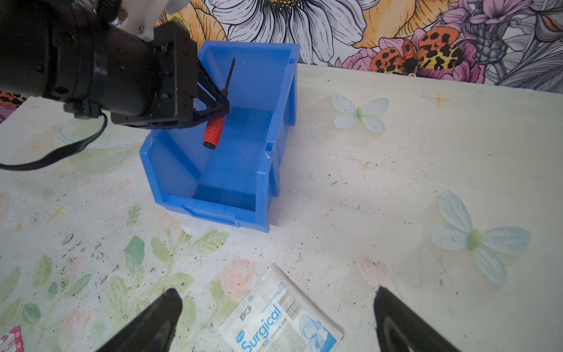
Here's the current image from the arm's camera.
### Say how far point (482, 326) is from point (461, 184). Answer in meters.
Straight line: 0.171m.

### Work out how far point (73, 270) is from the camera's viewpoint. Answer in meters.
Approximately 0.286m.

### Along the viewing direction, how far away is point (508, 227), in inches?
10.3in or so.

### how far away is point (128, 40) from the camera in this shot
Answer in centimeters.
13.6cm from the camera.

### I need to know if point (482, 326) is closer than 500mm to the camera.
yes

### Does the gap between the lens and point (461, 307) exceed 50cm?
no

